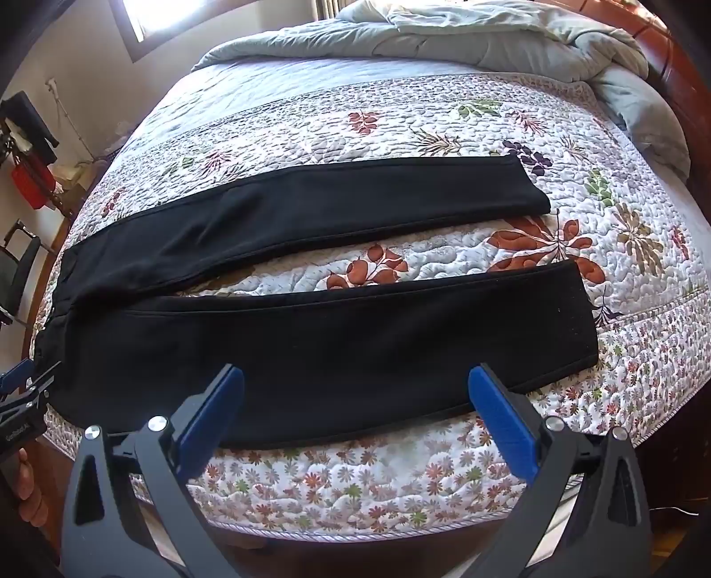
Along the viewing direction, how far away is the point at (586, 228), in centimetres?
Approx. 25.4 centimetres
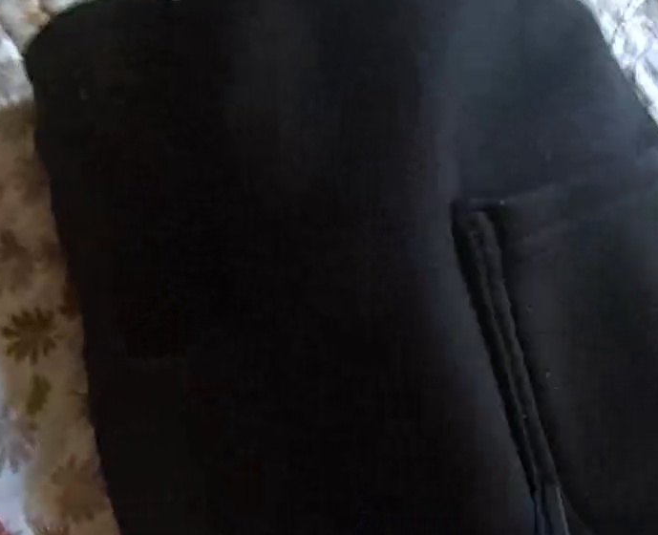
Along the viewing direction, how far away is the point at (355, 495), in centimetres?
Approx. 10.6 centimetres
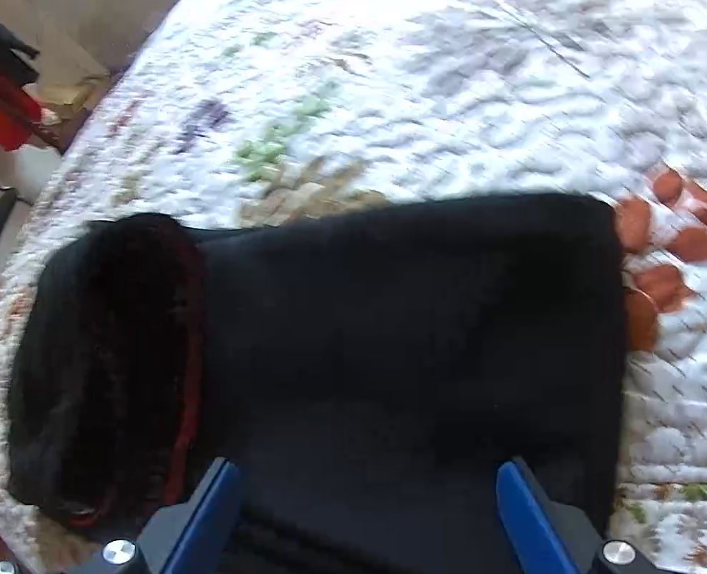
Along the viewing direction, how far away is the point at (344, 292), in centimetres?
Approx. 16.9 centimetres
